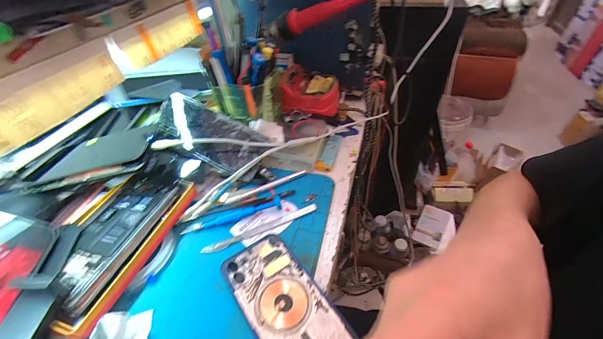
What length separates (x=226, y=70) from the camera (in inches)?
14.04

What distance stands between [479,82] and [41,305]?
2179 millimetres

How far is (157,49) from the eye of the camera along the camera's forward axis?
33.6 cm

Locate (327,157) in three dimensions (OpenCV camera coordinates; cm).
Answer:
(3.7, -1.8, 40.0)

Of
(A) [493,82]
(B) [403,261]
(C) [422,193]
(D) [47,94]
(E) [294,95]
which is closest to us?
(D) [47,94]

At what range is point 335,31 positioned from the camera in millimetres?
420

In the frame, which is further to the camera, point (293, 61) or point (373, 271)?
point (373, 271)

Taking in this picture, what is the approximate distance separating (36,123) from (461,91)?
1957 mm

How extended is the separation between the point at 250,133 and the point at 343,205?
161 millimetres

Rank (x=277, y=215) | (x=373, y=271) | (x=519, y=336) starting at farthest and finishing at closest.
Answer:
1. (x=373, y=271)
2. (x=277, y=215)
3. (x=519, y=336)

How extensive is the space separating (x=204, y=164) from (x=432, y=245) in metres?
1.073

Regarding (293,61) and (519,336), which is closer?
(519,336)

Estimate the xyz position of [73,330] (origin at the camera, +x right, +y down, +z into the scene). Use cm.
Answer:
(-19.2, 13.5, 23.1)

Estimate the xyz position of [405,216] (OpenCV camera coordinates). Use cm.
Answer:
(41.0, 18.7, 108.8)

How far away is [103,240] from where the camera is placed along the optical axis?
0.965 feet

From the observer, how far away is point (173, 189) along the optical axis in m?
0.344

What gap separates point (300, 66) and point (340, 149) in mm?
182

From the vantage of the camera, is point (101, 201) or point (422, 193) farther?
point (422, 193)

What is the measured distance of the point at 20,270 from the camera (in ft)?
0.822

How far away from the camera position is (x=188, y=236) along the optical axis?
1.032ft

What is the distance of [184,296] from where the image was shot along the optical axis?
263mm

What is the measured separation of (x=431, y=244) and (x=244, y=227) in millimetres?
1051

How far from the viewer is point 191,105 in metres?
0.381
